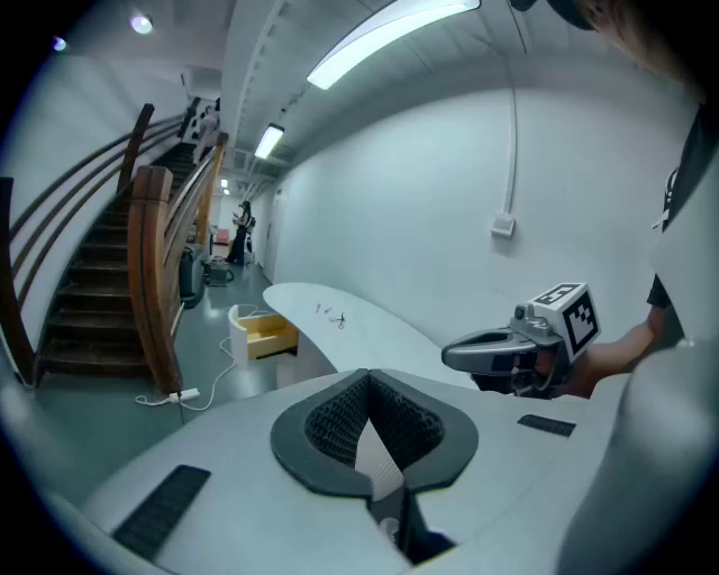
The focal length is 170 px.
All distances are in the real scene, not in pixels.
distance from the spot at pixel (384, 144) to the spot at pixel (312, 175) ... 1.212 m
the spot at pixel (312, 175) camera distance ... 1.893 m
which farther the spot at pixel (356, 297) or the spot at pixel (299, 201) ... The spot at pixel (299, 201)
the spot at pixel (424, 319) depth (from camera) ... 0.855 m
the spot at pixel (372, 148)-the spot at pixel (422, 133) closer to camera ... The spot at pixel (422, 133)
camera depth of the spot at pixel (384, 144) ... 1.055 m
